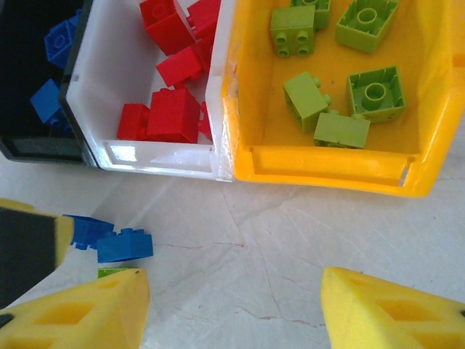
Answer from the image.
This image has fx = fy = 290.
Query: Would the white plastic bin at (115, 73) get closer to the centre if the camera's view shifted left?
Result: yes
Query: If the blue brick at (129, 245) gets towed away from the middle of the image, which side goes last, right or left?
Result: right
